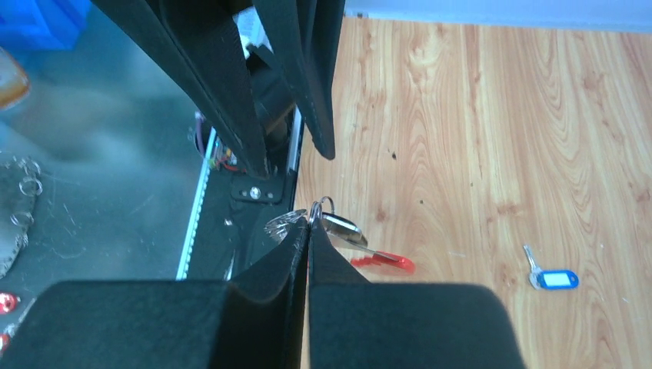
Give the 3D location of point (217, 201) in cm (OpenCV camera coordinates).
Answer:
(-13.9, 2.4, 43.9)

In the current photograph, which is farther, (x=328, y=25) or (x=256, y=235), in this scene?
(x=256, y=235)

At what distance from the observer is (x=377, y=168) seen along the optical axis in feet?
1.498

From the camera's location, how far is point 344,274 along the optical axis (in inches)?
3.28

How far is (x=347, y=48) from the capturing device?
53.3cm

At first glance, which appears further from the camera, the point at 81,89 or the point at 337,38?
the point at 81,89

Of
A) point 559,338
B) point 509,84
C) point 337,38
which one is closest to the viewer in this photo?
point 337,38

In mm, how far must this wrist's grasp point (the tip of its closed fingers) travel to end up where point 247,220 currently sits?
297

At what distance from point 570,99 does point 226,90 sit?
55.6 cm

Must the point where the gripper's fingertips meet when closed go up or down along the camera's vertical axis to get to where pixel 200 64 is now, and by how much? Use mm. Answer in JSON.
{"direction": "up", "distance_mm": 59}

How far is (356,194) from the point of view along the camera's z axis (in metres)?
0.444

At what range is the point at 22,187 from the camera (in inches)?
17.65

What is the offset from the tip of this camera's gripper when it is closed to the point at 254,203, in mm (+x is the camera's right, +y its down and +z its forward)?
(-84, 8, 289)

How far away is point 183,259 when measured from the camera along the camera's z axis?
1.357 feet

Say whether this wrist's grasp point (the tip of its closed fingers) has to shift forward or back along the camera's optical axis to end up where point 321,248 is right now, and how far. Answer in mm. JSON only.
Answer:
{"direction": "back", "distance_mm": 45}

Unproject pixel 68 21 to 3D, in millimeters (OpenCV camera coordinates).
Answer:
(-402, -254, 518)

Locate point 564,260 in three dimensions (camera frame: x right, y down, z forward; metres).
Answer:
(0.301, 0.097, 0.408)

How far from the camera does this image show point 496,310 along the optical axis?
32mm

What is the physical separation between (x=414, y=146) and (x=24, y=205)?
53.6 cm

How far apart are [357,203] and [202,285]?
0.411 metres

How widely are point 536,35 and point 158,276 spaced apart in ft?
2.200

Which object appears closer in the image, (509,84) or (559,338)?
(559,338)

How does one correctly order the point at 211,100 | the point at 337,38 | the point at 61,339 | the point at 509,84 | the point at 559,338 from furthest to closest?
the point at 509,84, the point at 559,338, the point at 337,38, the point at 211,100, the point at 61,339

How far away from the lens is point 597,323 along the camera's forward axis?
0.382m

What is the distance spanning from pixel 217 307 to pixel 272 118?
333 mm

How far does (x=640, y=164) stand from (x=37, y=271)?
0.808 metres

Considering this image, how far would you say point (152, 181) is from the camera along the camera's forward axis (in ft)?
1.484
